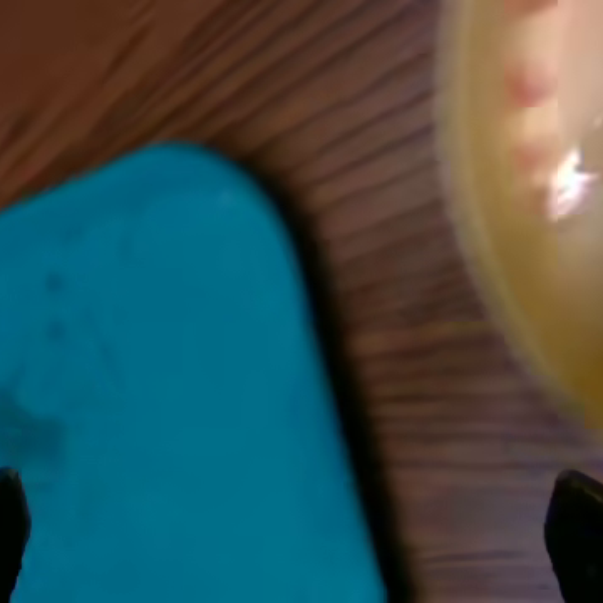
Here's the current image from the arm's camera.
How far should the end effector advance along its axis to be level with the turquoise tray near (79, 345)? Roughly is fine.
around 13 centimeters
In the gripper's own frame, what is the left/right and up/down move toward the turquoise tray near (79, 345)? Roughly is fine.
left: 9 centimeters and down: 5 centimeters
